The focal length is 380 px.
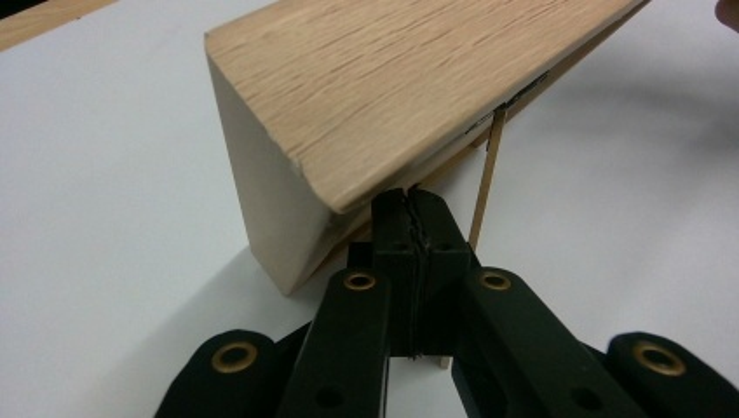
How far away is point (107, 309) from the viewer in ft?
0.493

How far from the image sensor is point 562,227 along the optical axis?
16.7cm

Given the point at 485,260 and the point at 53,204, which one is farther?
the point at 53,204

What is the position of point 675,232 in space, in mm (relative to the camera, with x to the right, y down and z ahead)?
(134, 10, 164)

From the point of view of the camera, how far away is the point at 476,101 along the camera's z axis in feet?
0.250

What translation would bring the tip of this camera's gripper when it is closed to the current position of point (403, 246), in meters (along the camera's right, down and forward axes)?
(-0.003, 0.006, -0.031)

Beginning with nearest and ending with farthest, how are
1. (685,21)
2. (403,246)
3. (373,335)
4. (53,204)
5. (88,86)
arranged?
(373,335)
(403,246)
(53,204)
(88,86)
(685,21)

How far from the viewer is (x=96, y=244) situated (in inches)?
6.58

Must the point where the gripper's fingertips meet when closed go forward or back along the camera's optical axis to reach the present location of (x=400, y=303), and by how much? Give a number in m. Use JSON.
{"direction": "back", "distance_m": 0.032}

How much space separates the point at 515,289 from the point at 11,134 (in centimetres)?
27.0

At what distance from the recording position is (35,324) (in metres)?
0.147

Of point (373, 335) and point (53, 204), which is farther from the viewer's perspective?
point (53, 204)

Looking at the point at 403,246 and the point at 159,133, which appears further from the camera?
the point at 159,133

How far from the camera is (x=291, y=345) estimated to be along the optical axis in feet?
0.221

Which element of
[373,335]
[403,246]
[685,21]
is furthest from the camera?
[685,21]

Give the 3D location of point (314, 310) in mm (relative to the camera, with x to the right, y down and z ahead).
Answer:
(-22, 40, 148)

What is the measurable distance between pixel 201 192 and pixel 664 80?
267mm

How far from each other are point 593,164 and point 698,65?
11.8 centimetres

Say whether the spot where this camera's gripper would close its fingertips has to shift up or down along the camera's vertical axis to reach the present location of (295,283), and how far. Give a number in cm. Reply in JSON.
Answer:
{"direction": "down", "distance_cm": 2.4}

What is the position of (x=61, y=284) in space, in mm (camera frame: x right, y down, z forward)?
(-128, 31, 157)

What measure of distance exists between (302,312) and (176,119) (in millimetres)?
139

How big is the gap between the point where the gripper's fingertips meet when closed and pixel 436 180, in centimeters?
7.8

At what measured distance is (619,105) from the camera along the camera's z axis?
0.211 m

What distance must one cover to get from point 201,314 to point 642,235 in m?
0.188

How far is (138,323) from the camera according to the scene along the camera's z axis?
14.7cm

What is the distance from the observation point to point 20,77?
0.237 m

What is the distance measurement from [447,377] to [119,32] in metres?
0.304
